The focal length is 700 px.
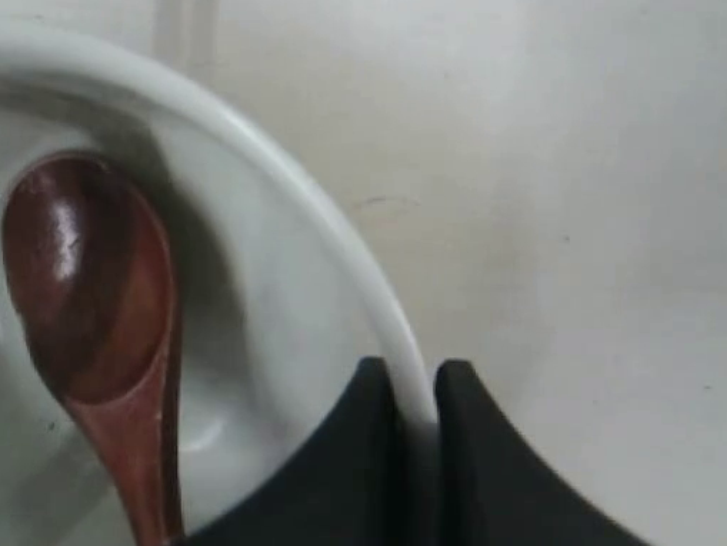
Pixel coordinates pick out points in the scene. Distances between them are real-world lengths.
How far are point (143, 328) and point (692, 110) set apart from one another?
107mm

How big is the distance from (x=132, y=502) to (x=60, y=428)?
4.0 centimetres

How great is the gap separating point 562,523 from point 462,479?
0.01 metres

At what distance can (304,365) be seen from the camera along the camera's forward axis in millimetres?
159

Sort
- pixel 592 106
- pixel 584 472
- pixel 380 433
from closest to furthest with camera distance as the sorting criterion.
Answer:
pixel 380 433
pixel 592 106
pixel 584 472

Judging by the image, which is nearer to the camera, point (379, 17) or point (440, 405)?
point (440, 405)

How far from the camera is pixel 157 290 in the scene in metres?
0.13

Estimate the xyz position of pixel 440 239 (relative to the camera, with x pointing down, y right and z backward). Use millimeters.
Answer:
(-7, 16, -142)

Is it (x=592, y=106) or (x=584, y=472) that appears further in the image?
(x=584, y=472)

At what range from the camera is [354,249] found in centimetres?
14.7

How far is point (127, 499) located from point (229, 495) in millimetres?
34

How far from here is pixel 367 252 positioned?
0.480ft

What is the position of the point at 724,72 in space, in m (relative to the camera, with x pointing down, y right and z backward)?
(-0.035, 0.062, -0.118)

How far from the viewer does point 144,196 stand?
0.13 m

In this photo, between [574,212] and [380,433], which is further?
[574,212]

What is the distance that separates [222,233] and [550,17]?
0.255 feet

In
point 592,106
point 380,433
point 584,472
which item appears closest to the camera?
point 380,433

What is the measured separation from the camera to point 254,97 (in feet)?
0.46

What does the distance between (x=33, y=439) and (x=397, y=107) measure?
10.6cm

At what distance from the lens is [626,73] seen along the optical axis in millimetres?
122

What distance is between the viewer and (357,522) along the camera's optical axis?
0.230 feet

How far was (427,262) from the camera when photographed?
144 mm

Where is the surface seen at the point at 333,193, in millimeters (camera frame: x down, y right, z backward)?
(-16, -6, -144)
